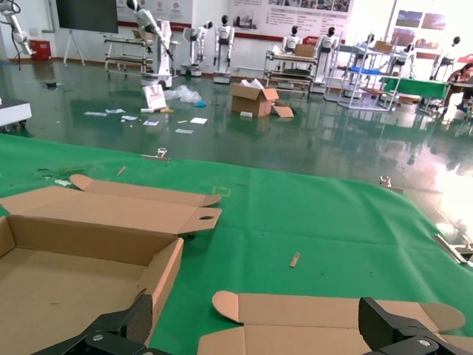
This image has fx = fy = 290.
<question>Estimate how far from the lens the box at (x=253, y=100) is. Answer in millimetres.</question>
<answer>Somewhere near 4021mm.</answer>
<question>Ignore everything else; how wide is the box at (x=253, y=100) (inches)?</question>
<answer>Maybe 14.4in.</answer>
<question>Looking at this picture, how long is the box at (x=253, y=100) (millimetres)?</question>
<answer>Somewhere around 571mm.</answer>
